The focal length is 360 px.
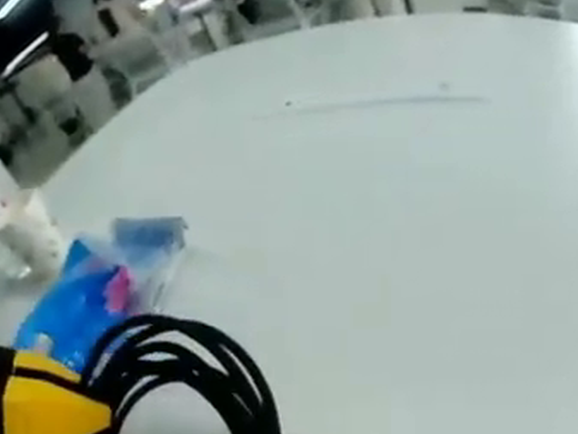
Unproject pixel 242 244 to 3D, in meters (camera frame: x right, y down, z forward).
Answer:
(-0.033, 0.020, 0.259)

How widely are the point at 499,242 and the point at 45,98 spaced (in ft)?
16.24

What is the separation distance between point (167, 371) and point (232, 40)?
3.80 m

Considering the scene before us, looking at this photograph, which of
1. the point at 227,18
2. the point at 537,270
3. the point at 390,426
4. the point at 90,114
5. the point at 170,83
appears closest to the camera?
the point at 390,426

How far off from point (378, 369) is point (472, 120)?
265 mm

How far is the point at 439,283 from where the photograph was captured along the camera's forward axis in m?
0.18

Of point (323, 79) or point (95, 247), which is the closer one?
point (95, 247)

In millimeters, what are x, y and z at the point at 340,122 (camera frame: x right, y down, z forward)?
(54, -99, 369)

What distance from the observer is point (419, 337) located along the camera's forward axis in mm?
165

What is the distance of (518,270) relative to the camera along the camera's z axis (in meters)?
0.18

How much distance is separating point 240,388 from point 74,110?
15.250 ft

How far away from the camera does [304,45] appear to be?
28.85 inches

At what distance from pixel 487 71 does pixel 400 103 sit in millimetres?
165

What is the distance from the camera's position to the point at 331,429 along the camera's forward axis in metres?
0.14

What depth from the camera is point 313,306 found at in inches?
7.82

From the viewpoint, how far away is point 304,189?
0.953ft

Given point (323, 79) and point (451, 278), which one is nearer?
point (451, 278)

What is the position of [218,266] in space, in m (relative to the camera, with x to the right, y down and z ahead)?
(-0.049, 0.034, 0.247)

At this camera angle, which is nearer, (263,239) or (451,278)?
(451,278)

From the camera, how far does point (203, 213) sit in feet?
1.01

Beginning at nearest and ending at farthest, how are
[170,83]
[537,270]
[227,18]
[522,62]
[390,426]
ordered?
[390,426]
[537,270]
[522,62]
[170,83]
[227,18]

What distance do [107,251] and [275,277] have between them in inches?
4.97

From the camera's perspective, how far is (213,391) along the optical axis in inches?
4.88
